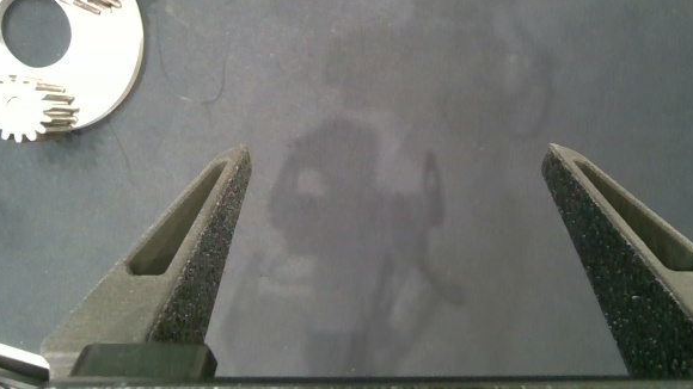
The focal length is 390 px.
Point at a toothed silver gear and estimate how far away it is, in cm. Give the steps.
Position in the image: (30, 112)
Edges: (23, 137), (37, 79)
Span in pixels = √((37 − 23)² + (137 − 79)²) = 60 px
Real span ≈ 3.9 cm
Distance from the camera = focal length × real span / span in pixels = 390 × 3.9 / 60 = 25.4 cm
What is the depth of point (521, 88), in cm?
29.0
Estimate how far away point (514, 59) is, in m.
0.287
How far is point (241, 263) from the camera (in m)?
0.295
